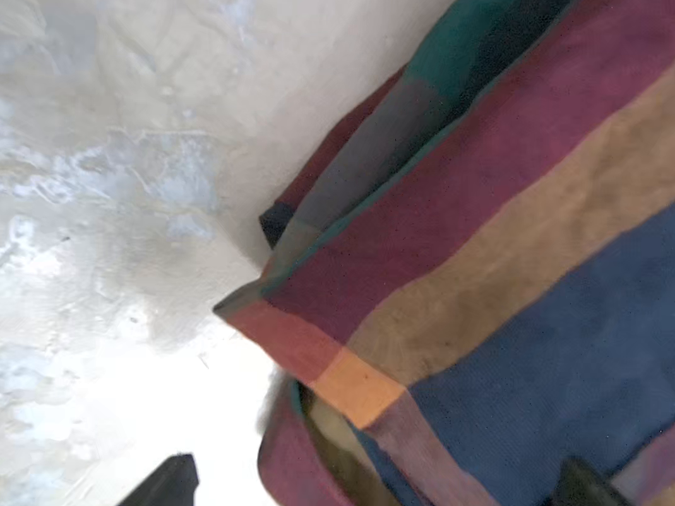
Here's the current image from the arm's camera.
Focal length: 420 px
Compare the depth of the spot at pixel (55, 154) and the spot at pixel (518, 101). Which is farther? -> The spot at pixel (55, 154)
Compare the depth of the spot at pixel (443, 435) and the shirt at (579, 240). Which is farther? -> The spot at pixel (443, 435)
Compare the depth of the spot at pixel (578, 110) and the spot at pixel (185, 78). Which is farther? -> The spot at pixel (185, 78)
From the viewpoint of this shot, is the spot at pixel (114, 147) under 30 cm away? -> Yes
Say the depth of the spot at pixel (667, 154). -> 12.1 cm
Estimate the real-world distance between the spot at pixel (185, 78) and the shirt at (579, 240). -> 13.3 cm
